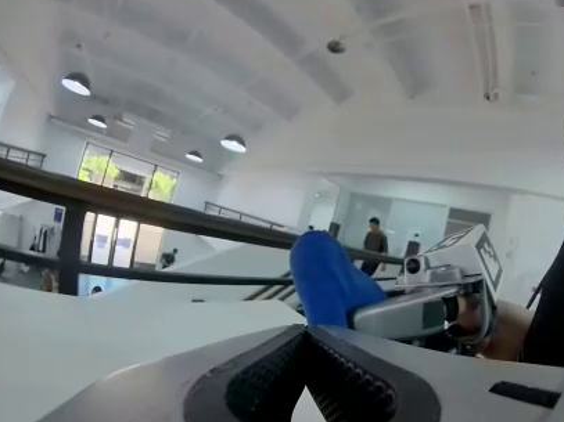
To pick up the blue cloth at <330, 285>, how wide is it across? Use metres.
0.061 metres
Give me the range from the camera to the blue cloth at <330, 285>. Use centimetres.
13.9 centimetres
